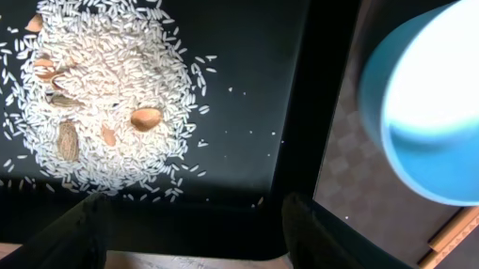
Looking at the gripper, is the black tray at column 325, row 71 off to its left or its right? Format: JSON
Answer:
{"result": "right"}
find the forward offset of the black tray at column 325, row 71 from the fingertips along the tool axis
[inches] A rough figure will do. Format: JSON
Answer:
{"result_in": 4}
